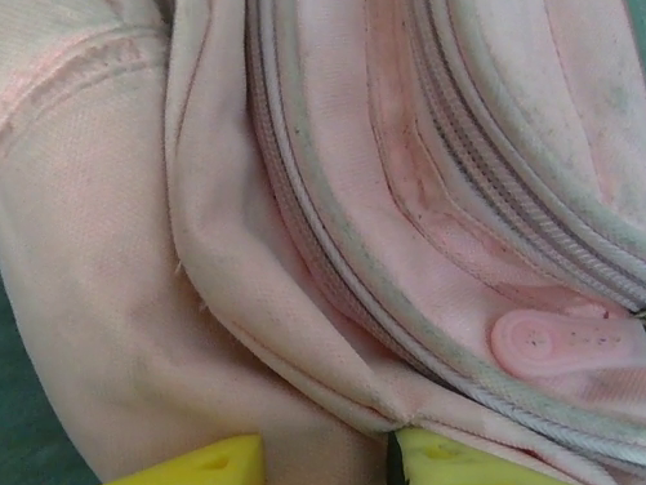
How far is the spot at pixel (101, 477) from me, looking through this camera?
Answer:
Its depth is about 90 mm.
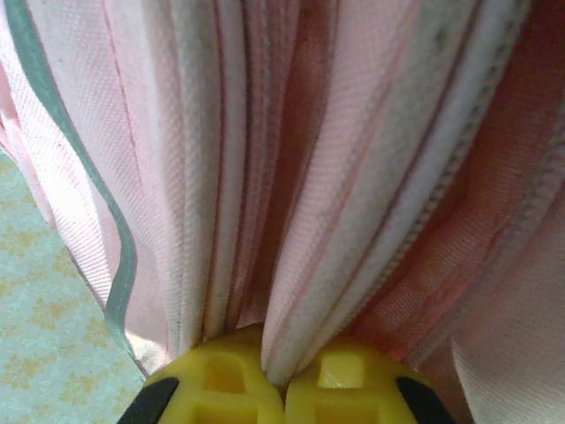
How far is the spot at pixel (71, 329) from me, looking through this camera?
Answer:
Its depth is about 623 mm.
